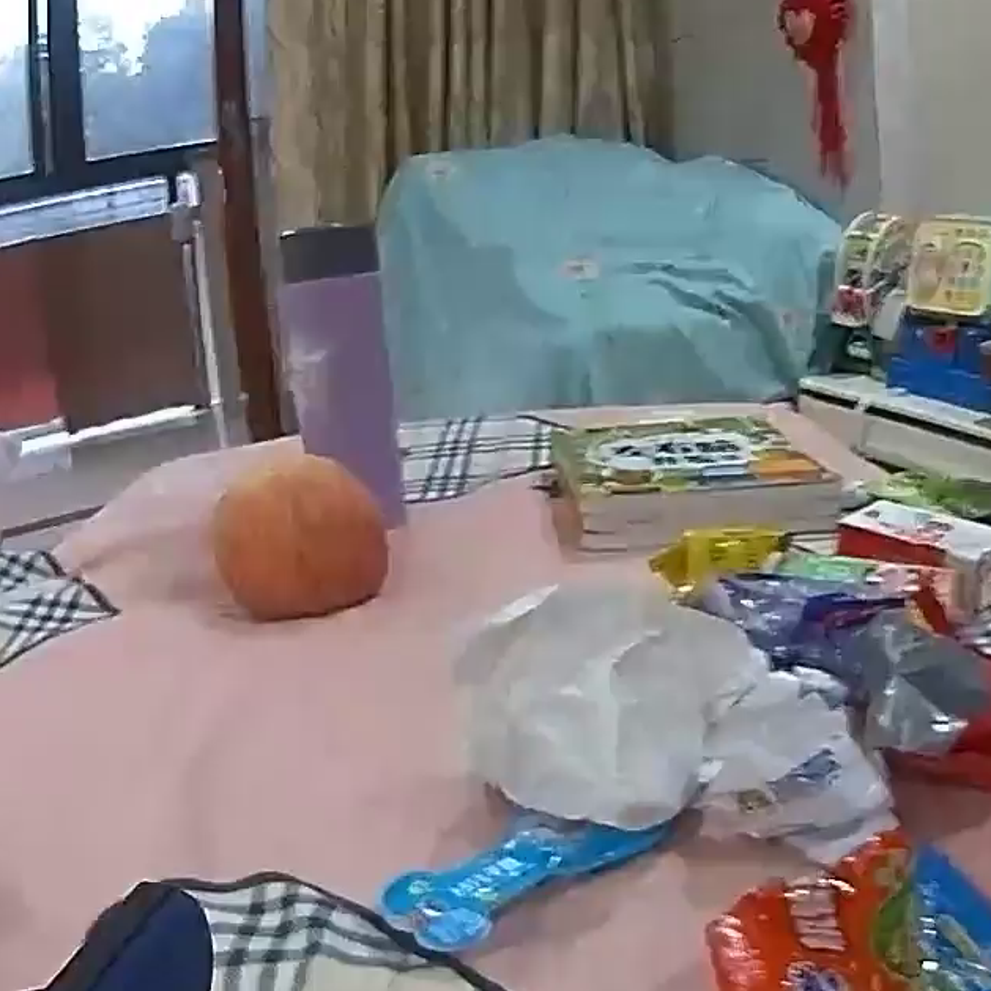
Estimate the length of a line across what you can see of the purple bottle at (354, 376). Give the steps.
Real span ≈ 6.4 cm
Endpoints: (288, 384), (390, 372)
Span in pixels = √((390 - 288)² + (384 - 372)²) = 103 px
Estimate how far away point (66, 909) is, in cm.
27.4
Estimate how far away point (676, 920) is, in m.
0.275
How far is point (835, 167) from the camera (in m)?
2.000
